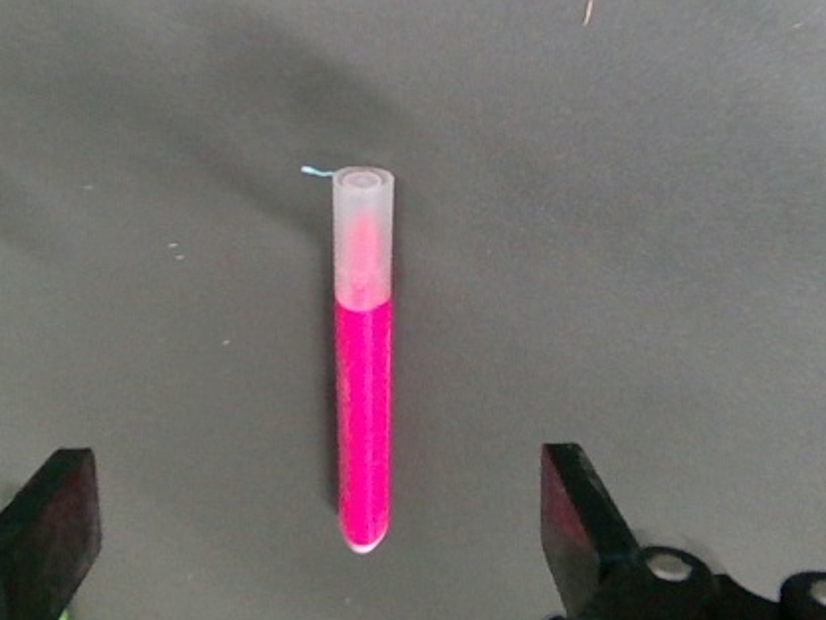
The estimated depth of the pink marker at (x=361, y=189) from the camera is 7.6 in.
